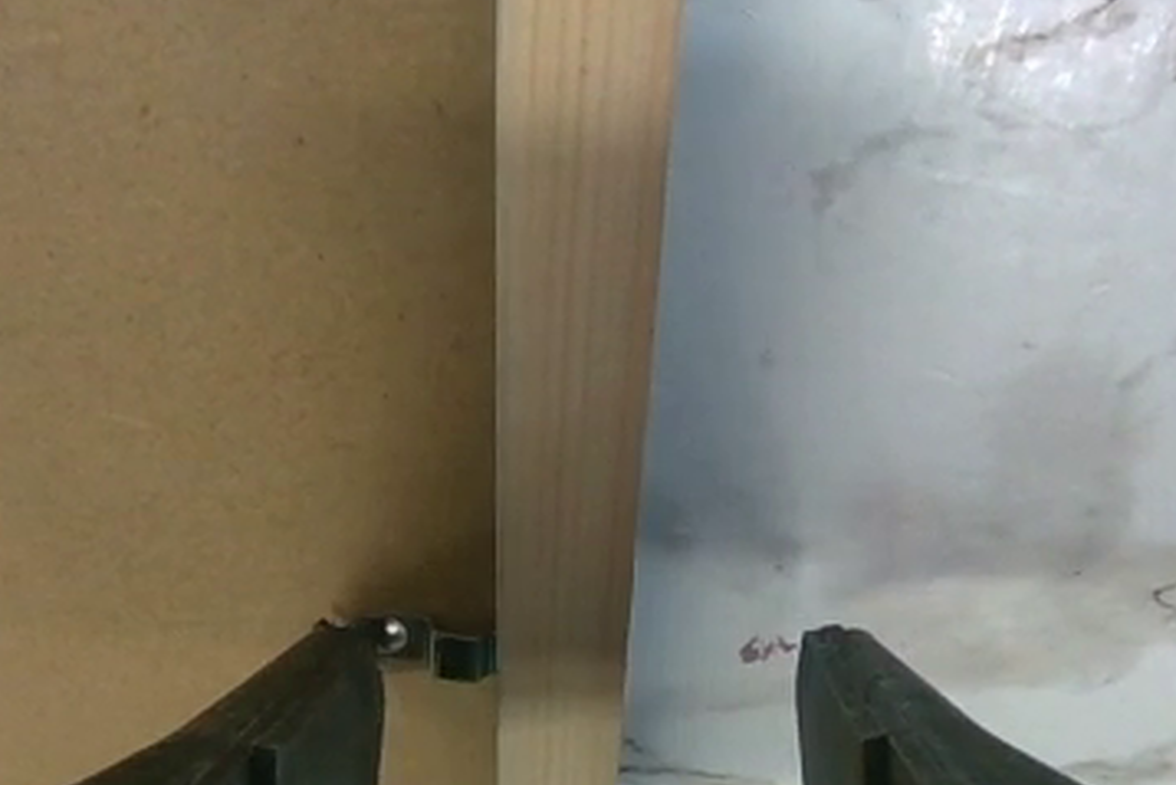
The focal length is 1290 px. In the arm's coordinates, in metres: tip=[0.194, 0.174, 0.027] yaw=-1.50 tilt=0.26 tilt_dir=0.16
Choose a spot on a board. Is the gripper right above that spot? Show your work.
Board: pixel (14, 192)
Where the gripper would land: (590, 663)
Gap right in the picture: about -0.054 m
Gap up in the picture: about 0.055 m
Picture right, in the arm's axes = (cos(yaw), sin(yaw)) = (cos(-1.50), sin(-1.50)) = (0.071, -0.997)
Picture up, in the arm's axes = (-sin(yaw), cos(yaw)) = (0.997, 0.071)
Move = gap right * picture right + gap up * picture up = -0.054 * (0.071, -0.997) + 0.055 * (0.997, 0.071) = (0.051, 0.058) m
Target = tip + move = (0.194, 0.174) + (0.051, 0.058) = (0.245, 0.232) m
Distance to move = sqrt(0.051^2 + 0.058^2) = 0.077 m
Lined up (within 0.02 m)? 0.077 >= 0.02, so no
